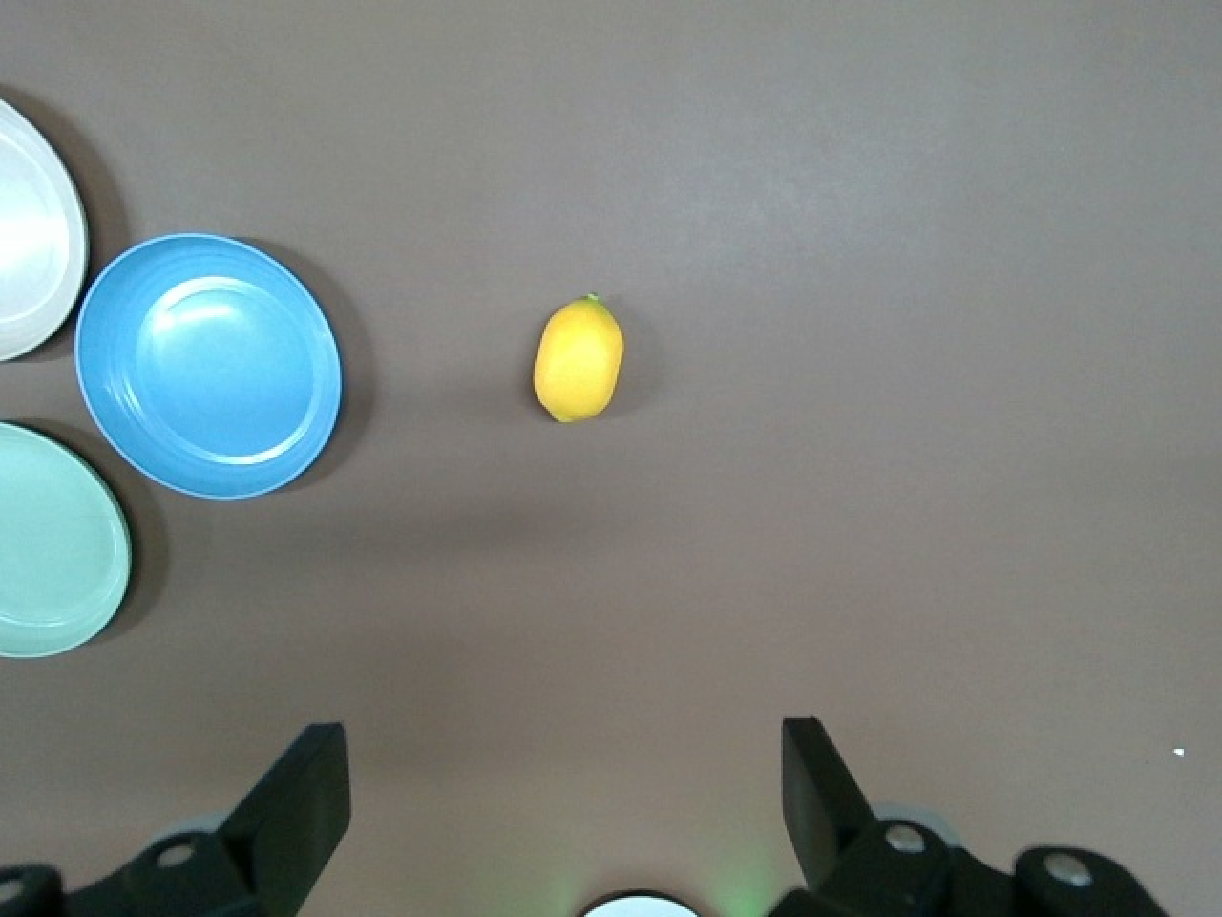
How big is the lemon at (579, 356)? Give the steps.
Physical size ≈ 9.1 cm
Edge pixels: (565, 420), (593, 295)
Size in the image = sqrt((593 - 565)^2 + (420 - 295)^2) = 128 px
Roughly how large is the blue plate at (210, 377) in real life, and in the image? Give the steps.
Physical size ≈ 20.2 cm
Edge pixels: (108, 266), (308, 465)
Size in the image = sqrt((308 - 108)^2 + (465 - 266)^2) = 282 px
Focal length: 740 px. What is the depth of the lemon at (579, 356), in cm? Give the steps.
Depth = focal length * physical size / size in the image = 740 * 9.1 / 128 = 52.6 cm
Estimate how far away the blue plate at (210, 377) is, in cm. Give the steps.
Depth = focal length * physical size / size in the image = 740 * 20.2 / 282 = 53.0 cm
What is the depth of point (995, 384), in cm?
56.7
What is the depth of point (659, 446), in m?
0.585
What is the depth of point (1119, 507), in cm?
58.7
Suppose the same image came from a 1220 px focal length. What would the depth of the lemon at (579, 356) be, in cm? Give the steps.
Depth = focal length * physical size / size in the image = 1220 * 9.1 / 128 = 86.7 cm
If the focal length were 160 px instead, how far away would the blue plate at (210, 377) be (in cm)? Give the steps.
Depth = focal length * physical size / size in the image = 160 * 20.2 / 282 = 11.5 cm
